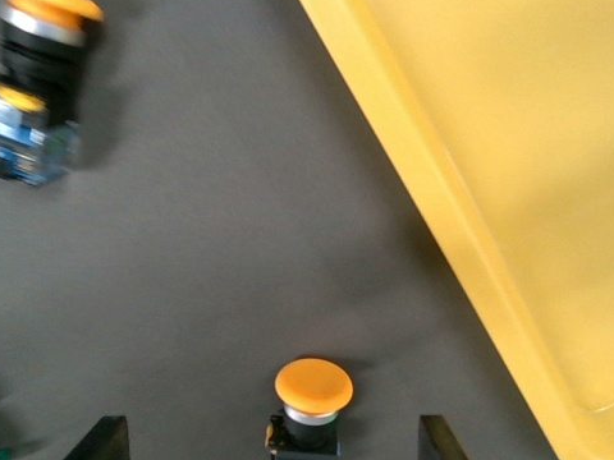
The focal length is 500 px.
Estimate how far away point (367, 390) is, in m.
0.275
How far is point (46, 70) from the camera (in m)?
0.196
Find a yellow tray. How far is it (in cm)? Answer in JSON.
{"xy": [525, 83], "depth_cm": 21.6}
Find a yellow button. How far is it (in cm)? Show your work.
Location: (311, 385)
Endpoints: (275, 386), (352, 386)
Apparent size = 352 − 275 = 77 px
Actual size ≈ 3.9 cm
Depth = focal length × actual size ÷ apparent size = 500 × 3.9 ÷ 77 = 25.3 cm
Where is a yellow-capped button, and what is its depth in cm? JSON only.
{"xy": [50, 1], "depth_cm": 18.3}
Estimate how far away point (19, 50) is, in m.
0.190
